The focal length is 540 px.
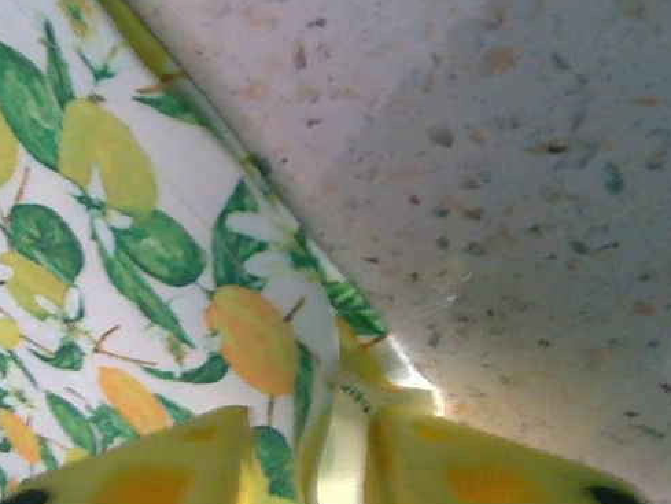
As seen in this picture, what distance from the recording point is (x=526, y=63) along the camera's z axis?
0.190ft

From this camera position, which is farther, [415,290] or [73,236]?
[73,236]

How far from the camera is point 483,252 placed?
0.072m

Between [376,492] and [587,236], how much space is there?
5.5cm

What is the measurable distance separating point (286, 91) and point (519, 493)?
0.061 metres

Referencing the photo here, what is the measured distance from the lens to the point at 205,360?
0.108m

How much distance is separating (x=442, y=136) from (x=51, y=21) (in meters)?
0.060

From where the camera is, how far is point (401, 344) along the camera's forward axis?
0.086m

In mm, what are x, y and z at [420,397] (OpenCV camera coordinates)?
(14, 24, 89)

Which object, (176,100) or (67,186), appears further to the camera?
(67,186)

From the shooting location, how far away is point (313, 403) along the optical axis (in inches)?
3.63

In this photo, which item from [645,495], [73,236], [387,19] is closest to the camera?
[387,19]

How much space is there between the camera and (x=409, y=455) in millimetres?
74

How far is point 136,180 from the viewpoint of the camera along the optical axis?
0.088 metres

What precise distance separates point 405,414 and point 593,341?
0.099 ft

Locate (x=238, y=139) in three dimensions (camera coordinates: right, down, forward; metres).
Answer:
(-0.014, -0.017, 0.078)

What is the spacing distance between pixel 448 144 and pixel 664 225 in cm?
2.5

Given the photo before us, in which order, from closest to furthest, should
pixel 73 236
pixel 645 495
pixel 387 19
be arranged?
pixel 387 19 < pixel 645 495 < pixel 73 236

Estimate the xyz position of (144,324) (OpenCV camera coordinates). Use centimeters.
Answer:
(-4.0, 1.5, 11.2)

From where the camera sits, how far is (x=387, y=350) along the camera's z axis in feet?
0.284

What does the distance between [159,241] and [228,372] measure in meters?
0.030

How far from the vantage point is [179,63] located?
0.075 m
